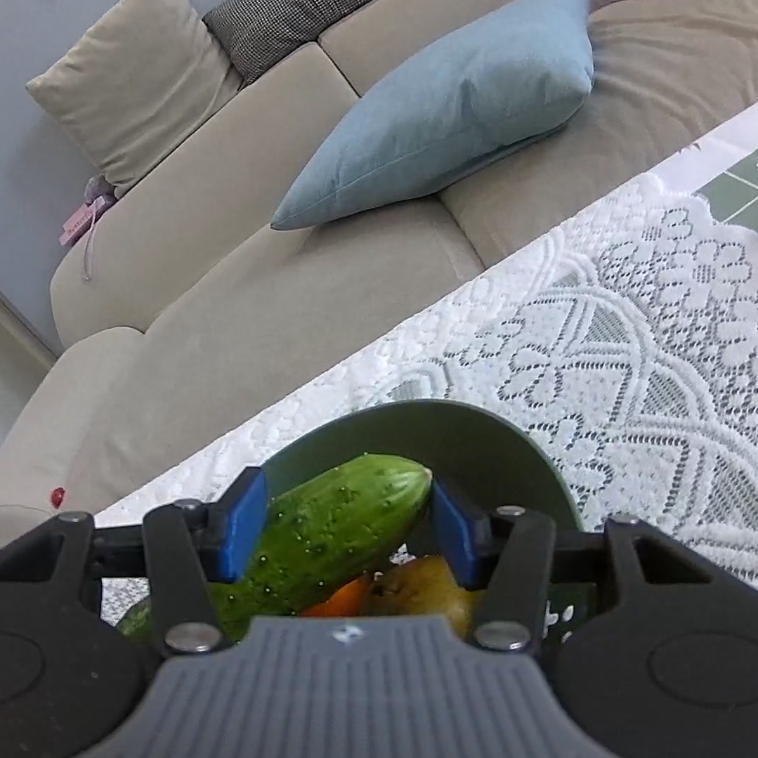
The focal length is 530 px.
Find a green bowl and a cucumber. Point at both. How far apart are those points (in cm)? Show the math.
Green bowl: pixel (468, 446), depth: about 19.6 cm
Cucumber: pixel (343, 523), depth: about 13.1 cm
Offset across the image: about 4.8 cm
Depth offset = 19.6 - 13.1 = 6.5 cm
Total distance = sqrt(offset across the image^2 + depth offset^2) = sqrt(4.8^2 + 6.5^2) = 8.1 cm
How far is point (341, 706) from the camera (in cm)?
4.4
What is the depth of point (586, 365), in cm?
27.6
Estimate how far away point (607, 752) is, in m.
0.035
